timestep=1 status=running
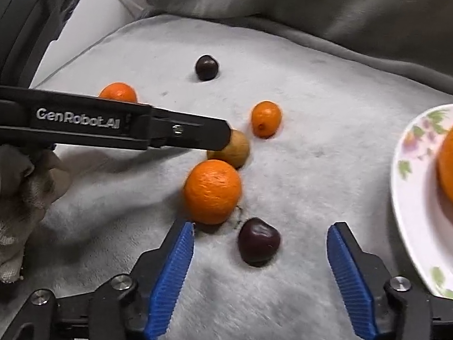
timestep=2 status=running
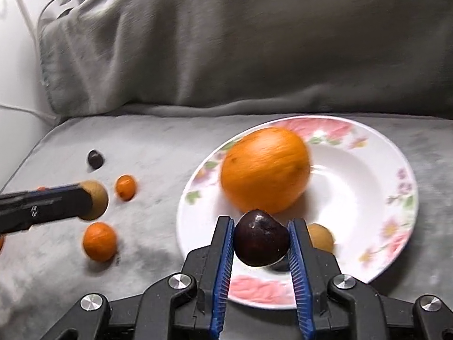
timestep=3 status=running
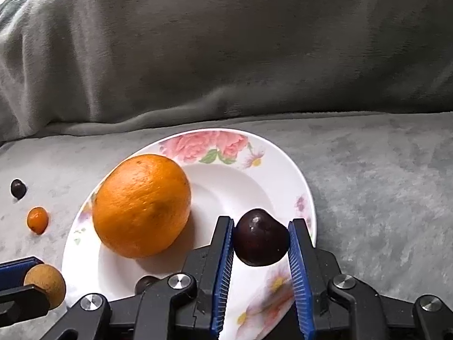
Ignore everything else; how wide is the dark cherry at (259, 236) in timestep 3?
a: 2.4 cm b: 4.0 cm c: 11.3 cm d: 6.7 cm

a: 2.4 cm

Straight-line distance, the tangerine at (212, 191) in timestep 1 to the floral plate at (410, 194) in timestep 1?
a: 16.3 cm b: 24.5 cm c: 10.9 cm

c: 10.9 cm

